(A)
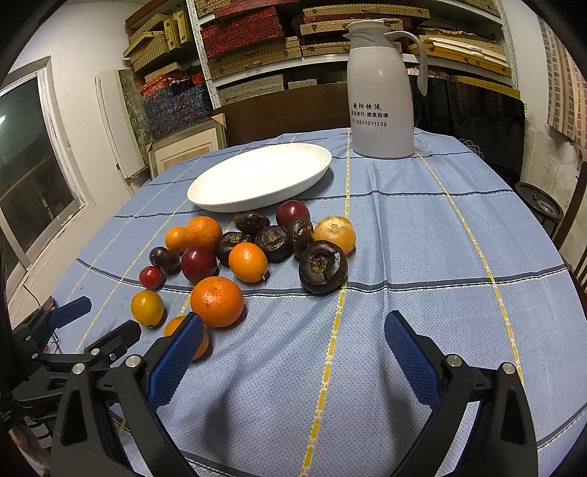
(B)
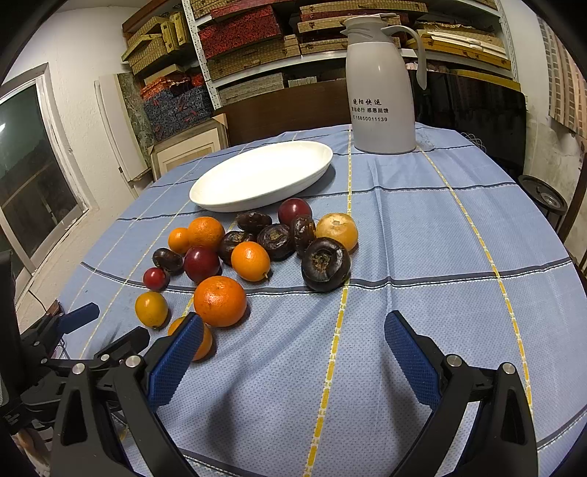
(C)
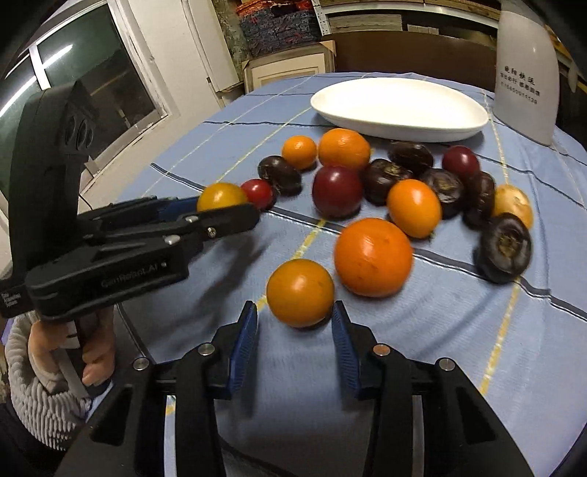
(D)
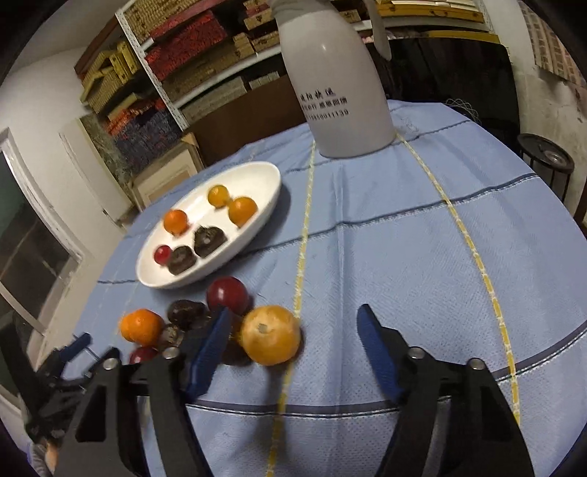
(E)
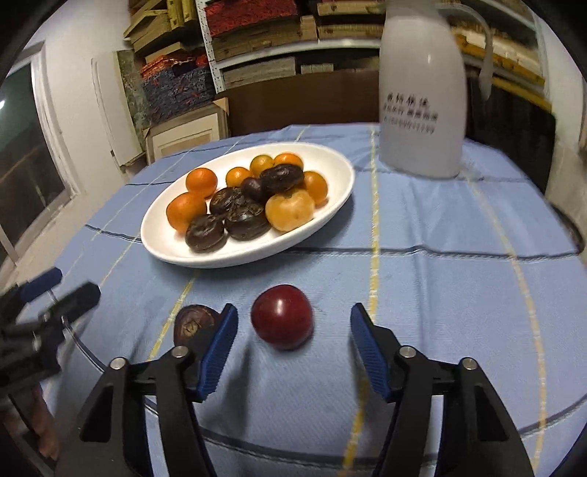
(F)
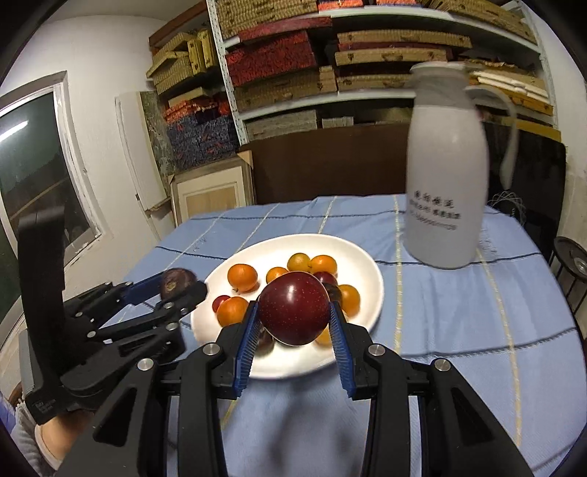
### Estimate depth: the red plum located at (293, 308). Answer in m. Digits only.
0.108

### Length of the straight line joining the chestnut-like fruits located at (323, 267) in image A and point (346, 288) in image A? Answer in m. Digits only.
0.028

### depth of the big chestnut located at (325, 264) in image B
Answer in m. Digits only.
0.186

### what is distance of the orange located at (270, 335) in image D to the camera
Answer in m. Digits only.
0.137

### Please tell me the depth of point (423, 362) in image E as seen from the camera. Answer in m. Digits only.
0.066

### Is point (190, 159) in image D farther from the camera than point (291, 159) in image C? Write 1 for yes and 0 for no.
1

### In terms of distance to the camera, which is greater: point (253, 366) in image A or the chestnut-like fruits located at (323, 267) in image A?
chestnut-like fruits located at (323, 267) in image A

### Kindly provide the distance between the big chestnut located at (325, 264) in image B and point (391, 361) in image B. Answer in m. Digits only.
0.094

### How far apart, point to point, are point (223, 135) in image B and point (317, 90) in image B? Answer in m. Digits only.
0.584

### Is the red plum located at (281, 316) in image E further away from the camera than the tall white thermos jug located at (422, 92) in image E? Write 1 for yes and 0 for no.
0

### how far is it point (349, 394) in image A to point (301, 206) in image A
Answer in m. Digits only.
0.196

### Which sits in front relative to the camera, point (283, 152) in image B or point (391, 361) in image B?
point (391, 361) in image B

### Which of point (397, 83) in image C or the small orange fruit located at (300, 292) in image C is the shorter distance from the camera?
small orange fruit located at (300, 292) in image C

